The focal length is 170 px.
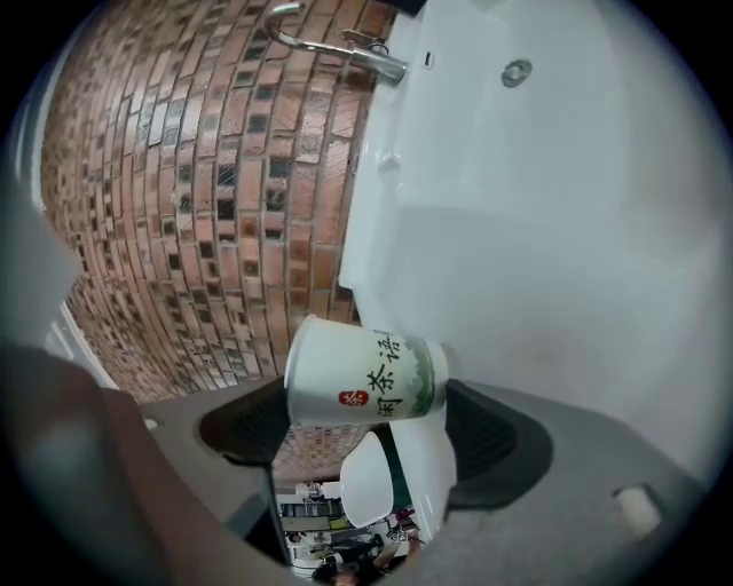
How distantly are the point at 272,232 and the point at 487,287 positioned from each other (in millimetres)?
422

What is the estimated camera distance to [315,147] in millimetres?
295

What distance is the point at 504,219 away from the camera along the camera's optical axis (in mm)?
91

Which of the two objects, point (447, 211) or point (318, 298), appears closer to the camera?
point (447, 211)

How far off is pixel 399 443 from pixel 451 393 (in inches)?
4.53

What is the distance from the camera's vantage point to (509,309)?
0.09 meters

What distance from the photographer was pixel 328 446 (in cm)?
110.1

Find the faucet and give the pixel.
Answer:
[344,52]

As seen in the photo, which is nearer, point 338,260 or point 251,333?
point 338,260

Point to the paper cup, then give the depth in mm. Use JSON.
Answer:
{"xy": [367, 383], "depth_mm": 74}

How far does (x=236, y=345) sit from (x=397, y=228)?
606 mm

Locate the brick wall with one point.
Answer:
(195, 195)

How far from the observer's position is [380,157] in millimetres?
283

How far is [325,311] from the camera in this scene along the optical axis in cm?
49.7

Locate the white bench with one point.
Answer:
(572, 285)

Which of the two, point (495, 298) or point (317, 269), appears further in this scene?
point (317, 269)

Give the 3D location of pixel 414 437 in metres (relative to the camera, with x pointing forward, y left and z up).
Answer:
(0.128, -0.043, -0.133)

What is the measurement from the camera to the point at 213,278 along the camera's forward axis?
0.37 meters

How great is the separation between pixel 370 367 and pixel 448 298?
0.10m

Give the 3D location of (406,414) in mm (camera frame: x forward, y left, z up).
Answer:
(81, -21, -67)

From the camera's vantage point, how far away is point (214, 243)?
0.33 metres
